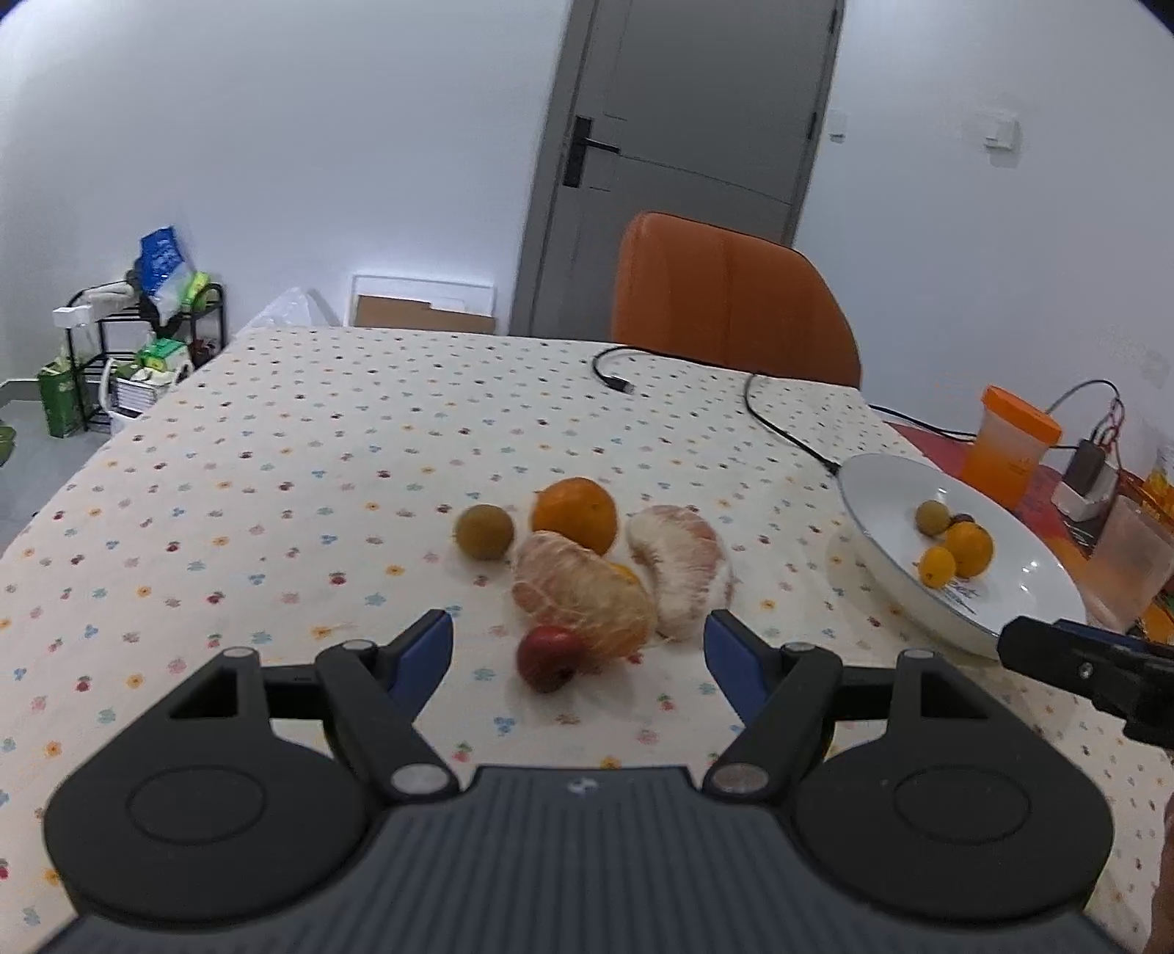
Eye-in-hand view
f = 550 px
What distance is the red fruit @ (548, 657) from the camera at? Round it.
18 cm.
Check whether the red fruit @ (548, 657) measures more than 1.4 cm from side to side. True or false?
True.
